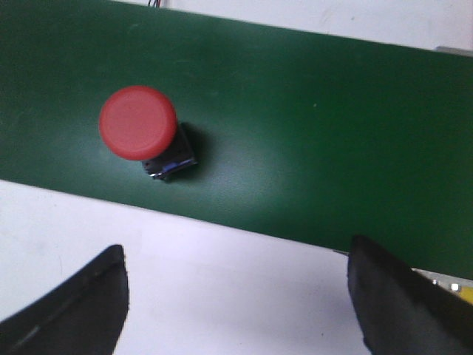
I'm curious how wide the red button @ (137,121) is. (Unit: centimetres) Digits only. 3.9
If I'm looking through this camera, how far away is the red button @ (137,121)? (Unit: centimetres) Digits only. 18.1
